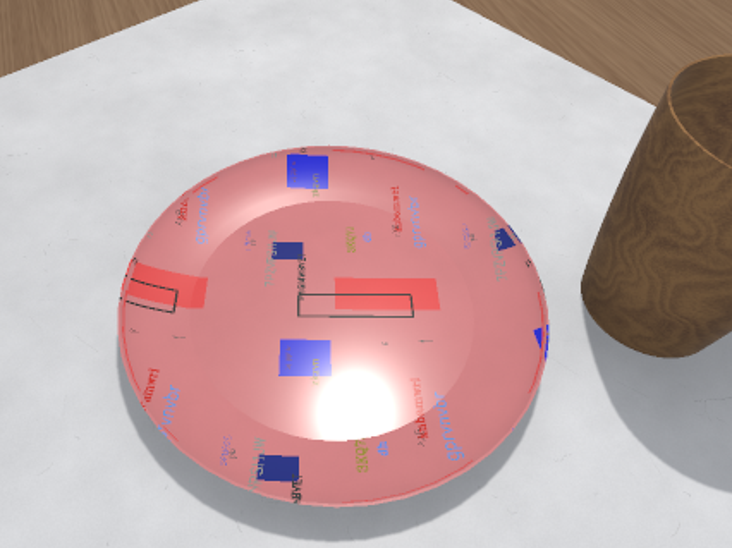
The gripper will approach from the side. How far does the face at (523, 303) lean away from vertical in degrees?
Approximately 62 deg
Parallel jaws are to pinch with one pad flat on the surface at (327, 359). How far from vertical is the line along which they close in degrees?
Approximately 0 deg
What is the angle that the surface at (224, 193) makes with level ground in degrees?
Approximately 26 deg
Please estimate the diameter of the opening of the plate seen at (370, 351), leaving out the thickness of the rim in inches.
Approximately 7.7 inches
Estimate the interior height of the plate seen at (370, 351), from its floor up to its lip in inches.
Approximately 0.6 inches
